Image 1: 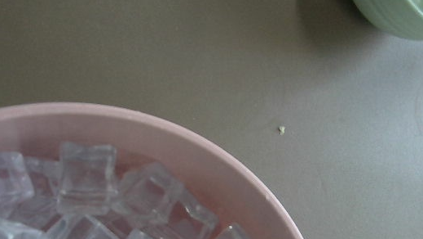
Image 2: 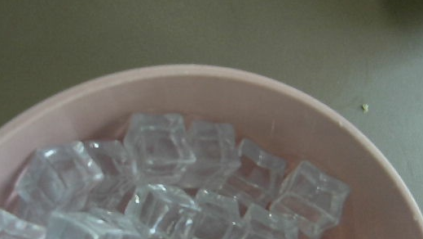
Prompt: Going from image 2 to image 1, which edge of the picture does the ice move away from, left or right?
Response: right

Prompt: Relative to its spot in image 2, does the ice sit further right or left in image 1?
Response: left

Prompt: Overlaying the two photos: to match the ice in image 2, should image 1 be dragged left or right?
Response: right

